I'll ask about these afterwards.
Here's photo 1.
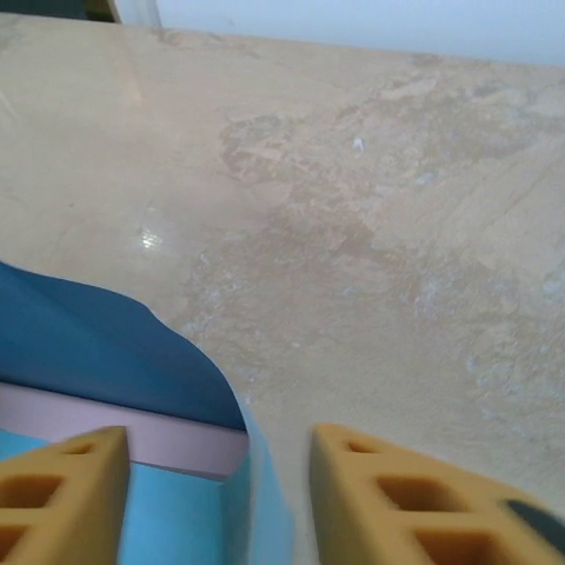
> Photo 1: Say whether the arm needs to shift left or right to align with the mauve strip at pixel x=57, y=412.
left
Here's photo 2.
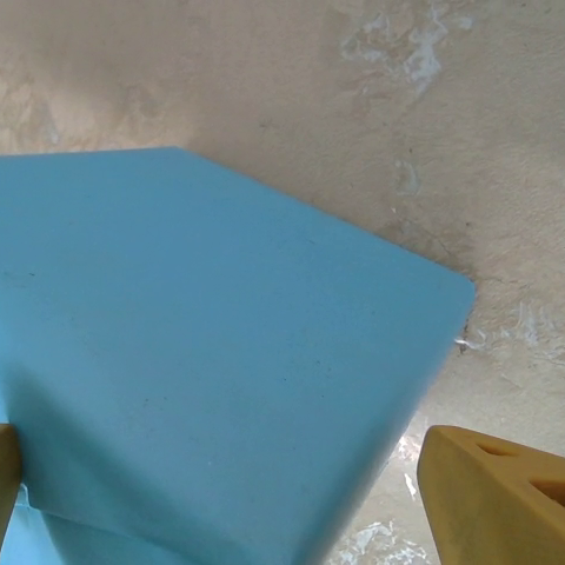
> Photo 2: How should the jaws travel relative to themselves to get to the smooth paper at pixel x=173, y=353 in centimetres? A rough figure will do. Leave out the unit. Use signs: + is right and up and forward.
-1, +2, +0
